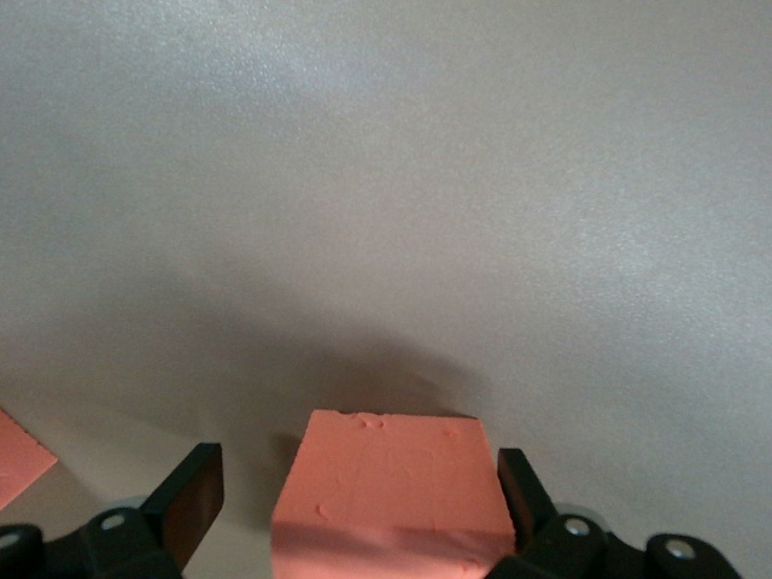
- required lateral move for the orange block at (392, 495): Right.
